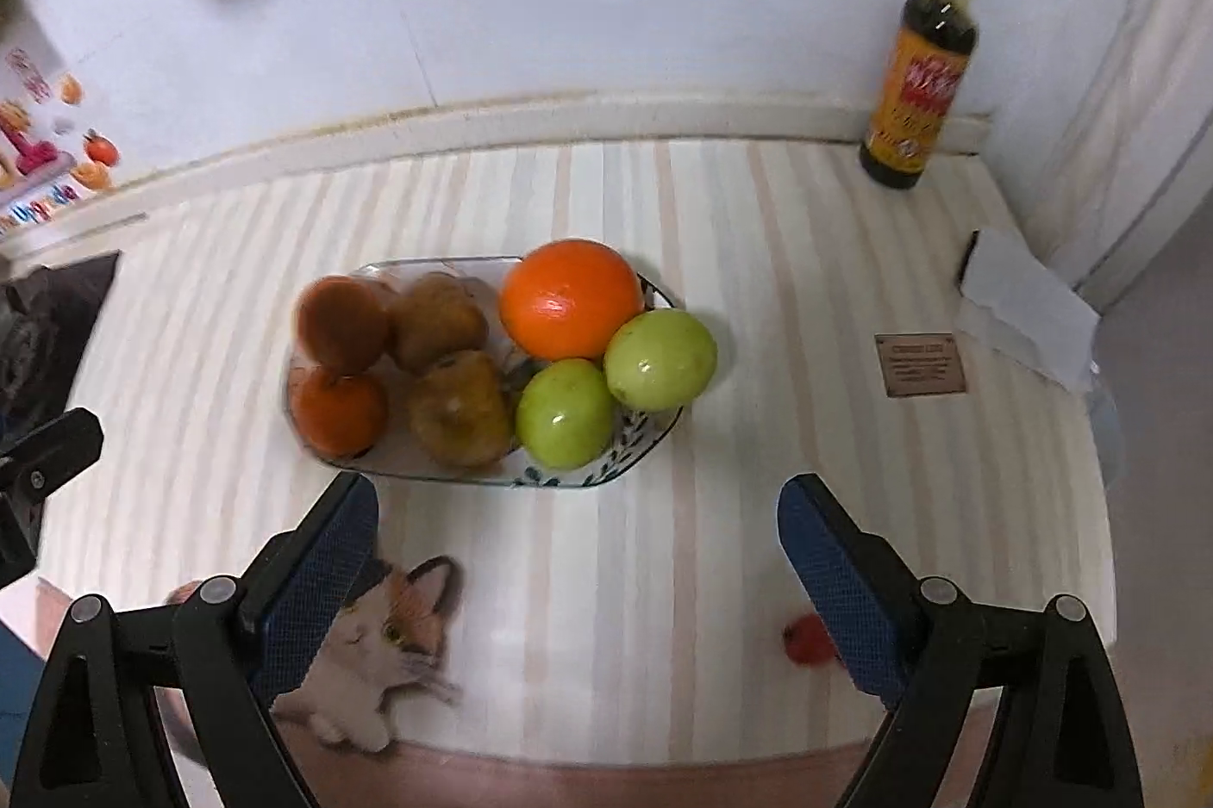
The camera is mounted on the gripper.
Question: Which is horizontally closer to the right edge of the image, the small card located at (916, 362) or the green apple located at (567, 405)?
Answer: The small card.

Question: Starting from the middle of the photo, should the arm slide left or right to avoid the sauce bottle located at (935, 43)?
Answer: Left.

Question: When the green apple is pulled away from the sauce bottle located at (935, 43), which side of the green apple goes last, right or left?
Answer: Right.

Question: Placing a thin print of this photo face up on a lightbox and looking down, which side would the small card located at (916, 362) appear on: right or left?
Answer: Right.

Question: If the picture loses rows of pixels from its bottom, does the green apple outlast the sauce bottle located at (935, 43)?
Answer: No.

